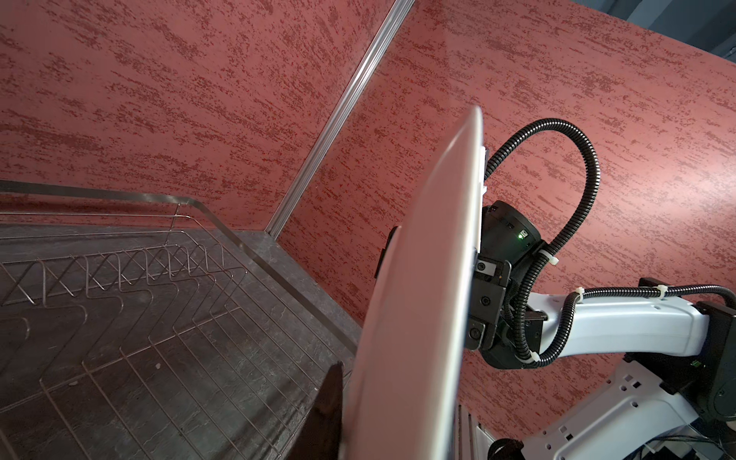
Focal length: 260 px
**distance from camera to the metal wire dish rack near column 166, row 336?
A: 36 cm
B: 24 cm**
A

